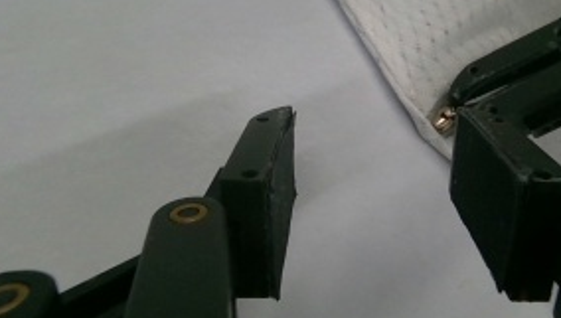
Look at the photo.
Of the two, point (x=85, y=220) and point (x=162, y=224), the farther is point (x=85, y=220).
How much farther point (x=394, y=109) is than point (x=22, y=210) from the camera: 3.1 centimeters.
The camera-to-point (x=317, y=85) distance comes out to 13.8 centimeters.
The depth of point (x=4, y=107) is 11.7 centimeters.
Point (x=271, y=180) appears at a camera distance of 8.0 centimeters.
